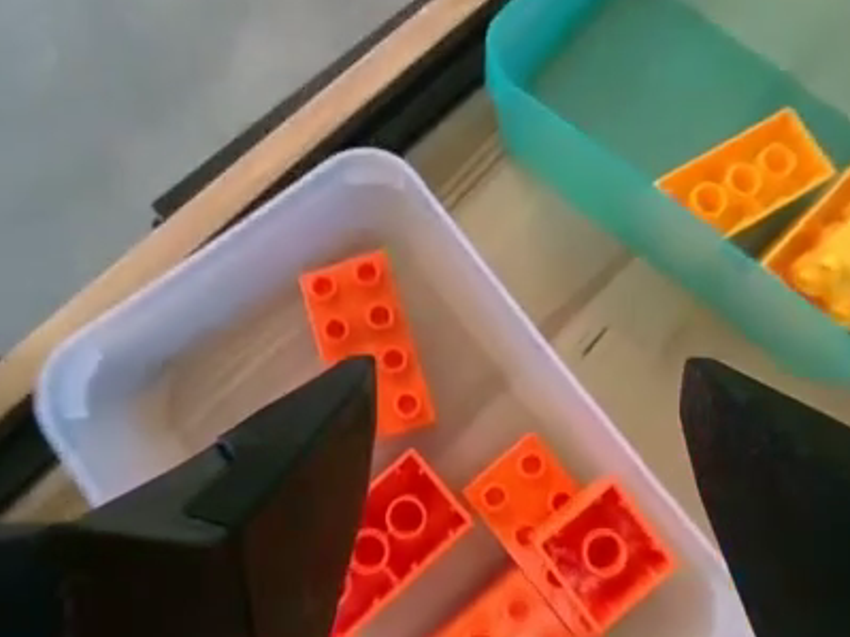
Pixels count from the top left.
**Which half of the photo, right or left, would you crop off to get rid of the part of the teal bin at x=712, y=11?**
right

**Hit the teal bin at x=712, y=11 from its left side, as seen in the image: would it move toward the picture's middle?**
no

